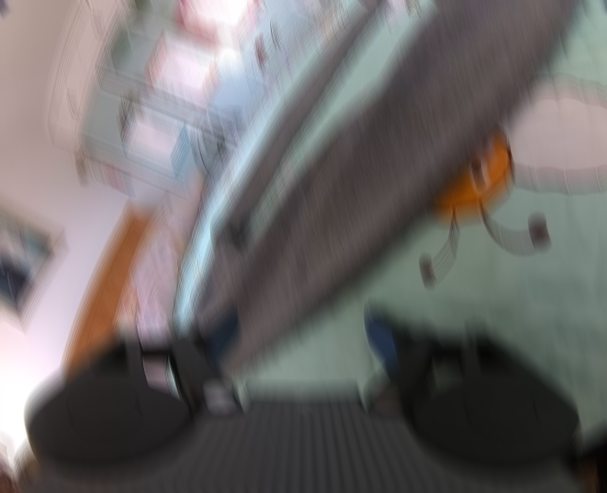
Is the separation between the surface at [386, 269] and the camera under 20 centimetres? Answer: Yes
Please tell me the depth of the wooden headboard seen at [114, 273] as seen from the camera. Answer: 150.8 centimetres
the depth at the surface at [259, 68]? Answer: 206.2 centimetres
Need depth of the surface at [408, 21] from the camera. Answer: 23.4 centimetres
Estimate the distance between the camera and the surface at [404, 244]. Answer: 15.4 centimetres
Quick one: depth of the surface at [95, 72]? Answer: 170.9 centimetres
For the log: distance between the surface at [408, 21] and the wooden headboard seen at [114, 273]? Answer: 188.6 centimetres
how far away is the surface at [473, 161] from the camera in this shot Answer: 12.1 centimetres
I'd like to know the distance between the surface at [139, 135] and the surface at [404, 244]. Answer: 289.1 centimetres
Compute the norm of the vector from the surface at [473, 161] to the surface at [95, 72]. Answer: 302.9 centimetres
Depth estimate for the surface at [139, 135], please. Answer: 226.5 centimetres
